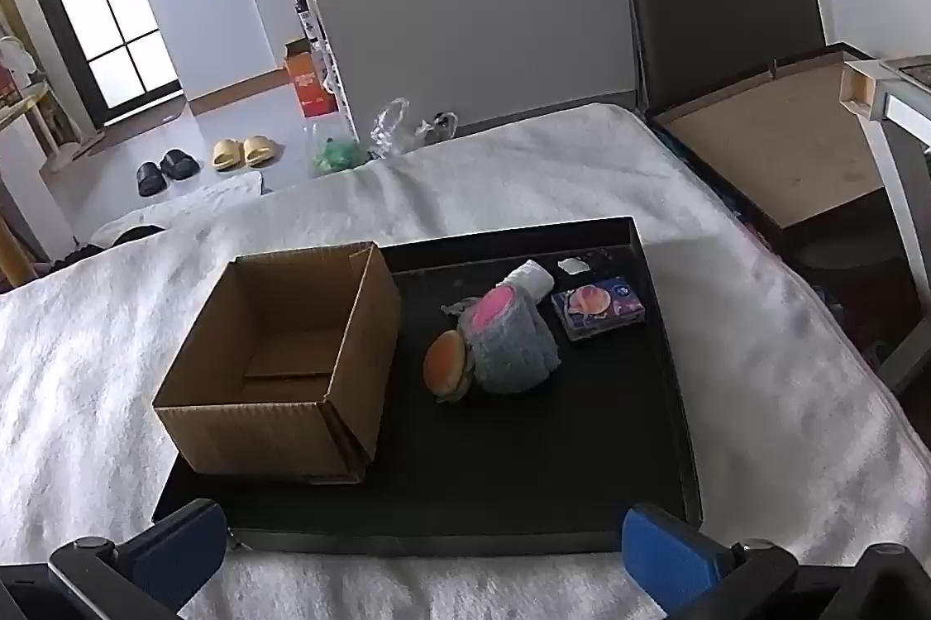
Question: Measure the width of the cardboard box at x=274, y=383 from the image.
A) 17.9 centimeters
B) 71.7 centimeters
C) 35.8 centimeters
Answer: A

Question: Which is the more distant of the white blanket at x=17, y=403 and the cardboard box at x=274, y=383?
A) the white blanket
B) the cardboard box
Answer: A

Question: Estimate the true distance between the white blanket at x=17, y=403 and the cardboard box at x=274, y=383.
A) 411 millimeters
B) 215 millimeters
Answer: A

